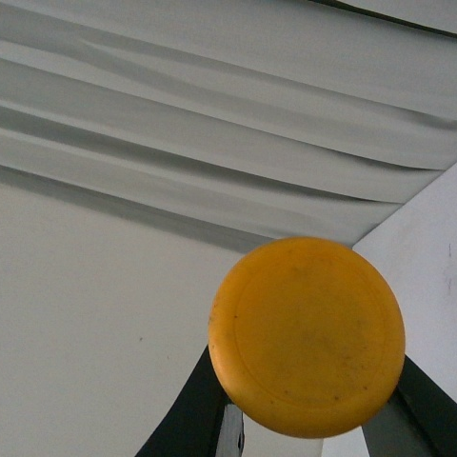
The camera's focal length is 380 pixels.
gripper opening for the yellow button: 1.4 inches.
the yellow button observed depth: 2.7 inches.
